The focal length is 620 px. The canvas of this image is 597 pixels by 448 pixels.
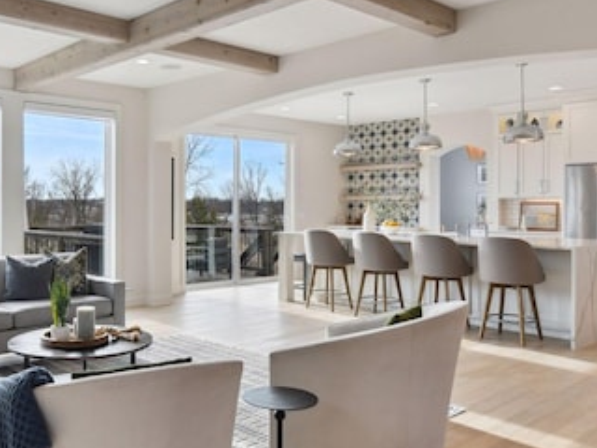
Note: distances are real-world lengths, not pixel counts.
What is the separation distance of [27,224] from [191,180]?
2.94 metres

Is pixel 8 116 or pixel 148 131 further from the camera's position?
pixel 148 131

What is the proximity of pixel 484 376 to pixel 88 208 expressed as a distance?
180 inches

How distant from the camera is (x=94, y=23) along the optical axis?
14.8ft

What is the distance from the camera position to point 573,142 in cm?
840

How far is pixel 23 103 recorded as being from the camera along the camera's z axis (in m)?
6.22

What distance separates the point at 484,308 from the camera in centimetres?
641

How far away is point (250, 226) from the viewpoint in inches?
384

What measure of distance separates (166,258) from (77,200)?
1.38 m

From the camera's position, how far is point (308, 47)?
5703 mm

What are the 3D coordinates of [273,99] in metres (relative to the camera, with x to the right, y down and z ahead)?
(-0.27, -1.22, 6.15)

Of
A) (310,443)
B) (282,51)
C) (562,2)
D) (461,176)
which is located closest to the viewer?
(310,443)

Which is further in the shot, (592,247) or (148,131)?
(148,131)

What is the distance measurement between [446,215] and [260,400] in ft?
28.9

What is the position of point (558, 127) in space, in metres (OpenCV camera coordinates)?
(3.23, -1.24, 8.67)

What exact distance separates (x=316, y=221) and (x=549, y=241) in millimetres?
5004

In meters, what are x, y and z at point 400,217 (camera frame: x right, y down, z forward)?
(1.56, -0.12, 10.51)

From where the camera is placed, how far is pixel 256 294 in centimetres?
861

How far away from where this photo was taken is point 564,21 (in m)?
4.39

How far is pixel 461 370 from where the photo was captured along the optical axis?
4.98 meters

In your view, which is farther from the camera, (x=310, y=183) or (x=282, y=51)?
(x=310, y=183)

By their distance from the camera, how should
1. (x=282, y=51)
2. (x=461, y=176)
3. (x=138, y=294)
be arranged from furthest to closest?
(x=461, y=176) > (x=138, y=294) > (x=282, y=51)

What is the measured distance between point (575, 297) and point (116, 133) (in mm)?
4964
